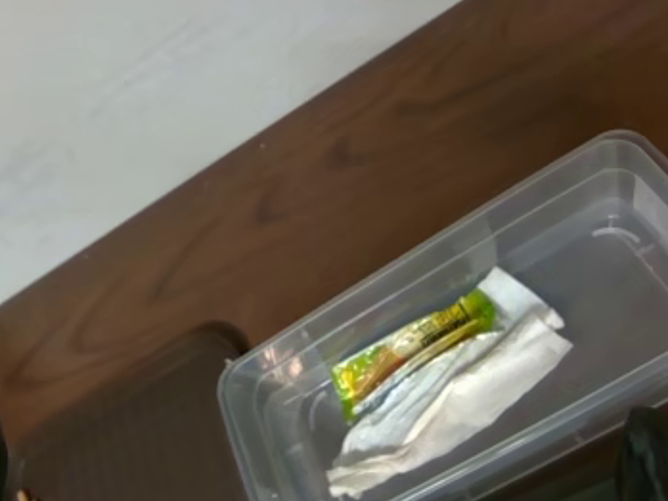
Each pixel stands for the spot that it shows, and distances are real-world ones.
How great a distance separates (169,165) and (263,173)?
3.92 inches

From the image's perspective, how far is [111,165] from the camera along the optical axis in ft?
1.967

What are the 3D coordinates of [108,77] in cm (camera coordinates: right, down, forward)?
(-19.6, -15.0, 52.3)

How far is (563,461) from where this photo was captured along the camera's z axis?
415 mm

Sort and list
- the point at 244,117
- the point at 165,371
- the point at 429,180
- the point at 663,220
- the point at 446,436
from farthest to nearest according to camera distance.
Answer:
1. the point at 244,117
2. the point at 165,371
3. the point at 429,180
4. the point at 446,436
5. the point at 663,220

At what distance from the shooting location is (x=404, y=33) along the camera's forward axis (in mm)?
602

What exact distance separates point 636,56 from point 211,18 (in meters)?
0.346

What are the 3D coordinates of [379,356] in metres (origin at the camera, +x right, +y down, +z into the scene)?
(0.033, 0.078, 0.465)

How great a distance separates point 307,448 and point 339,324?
105 mm

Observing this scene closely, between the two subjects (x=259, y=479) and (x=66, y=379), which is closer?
(x=259, y=479)

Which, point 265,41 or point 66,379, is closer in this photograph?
point 265,41

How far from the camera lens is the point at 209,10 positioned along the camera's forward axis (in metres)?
0.506

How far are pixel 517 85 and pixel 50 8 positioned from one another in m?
0.384

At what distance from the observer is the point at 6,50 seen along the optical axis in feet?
1.547

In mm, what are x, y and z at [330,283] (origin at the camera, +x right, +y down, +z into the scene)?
(-4, 28, 538)

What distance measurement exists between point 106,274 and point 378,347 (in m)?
0.337

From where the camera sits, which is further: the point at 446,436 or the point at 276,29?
the point at 276,29

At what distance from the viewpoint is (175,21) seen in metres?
0.504

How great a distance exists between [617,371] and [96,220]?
0.511 m

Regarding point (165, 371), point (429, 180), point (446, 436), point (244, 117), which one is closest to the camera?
point (446, 436)

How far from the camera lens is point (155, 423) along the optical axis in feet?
1.825

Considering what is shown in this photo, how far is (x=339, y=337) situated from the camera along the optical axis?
0.477 meters

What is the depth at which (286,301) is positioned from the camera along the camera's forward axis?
55.0 centimetres
